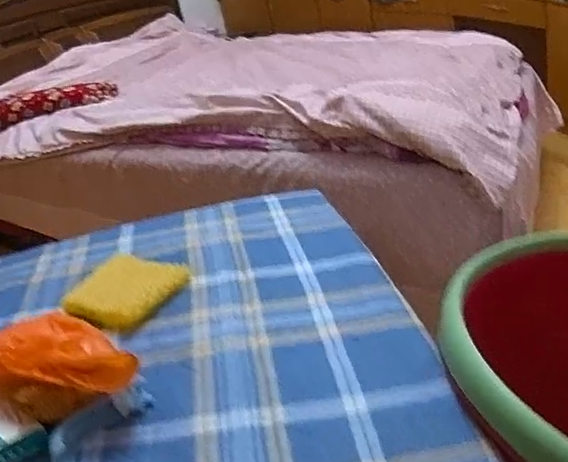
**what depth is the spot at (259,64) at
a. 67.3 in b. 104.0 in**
a.

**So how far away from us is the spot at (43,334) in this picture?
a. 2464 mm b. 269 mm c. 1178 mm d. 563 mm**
b.

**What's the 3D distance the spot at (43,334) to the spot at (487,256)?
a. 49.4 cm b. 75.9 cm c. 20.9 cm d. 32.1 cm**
d.

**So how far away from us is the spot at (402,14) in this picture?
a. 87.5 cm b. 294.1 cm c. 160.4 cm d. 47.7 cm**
b.

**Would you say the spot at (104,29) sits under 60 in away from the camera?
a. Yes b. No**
b.

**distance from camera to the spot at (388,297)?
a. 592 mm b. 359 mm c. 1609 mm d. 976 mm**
b.

